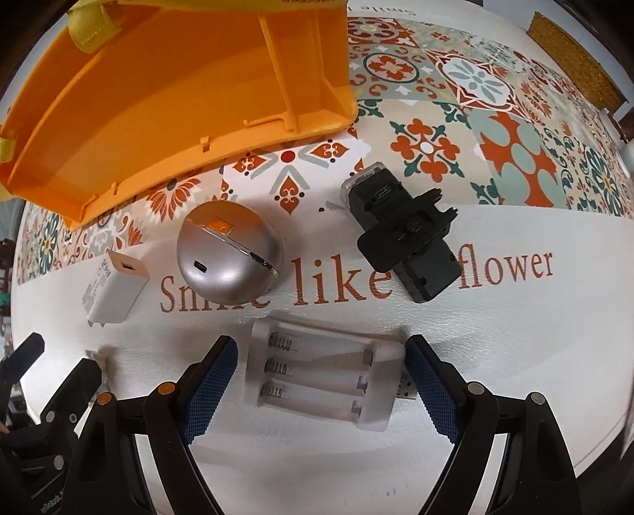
Okay, the point at (350,81) versus the point at (307,483): which one's closer to the camera?
Answer:
the point at (307,483)
Between the point at (158,187) and the point at (399,361), what's closest to the camera?
Answer:
the point at (399,361)
Looking at this photo, what's the depth of the point at (225,351)?
Answer:
0.100m
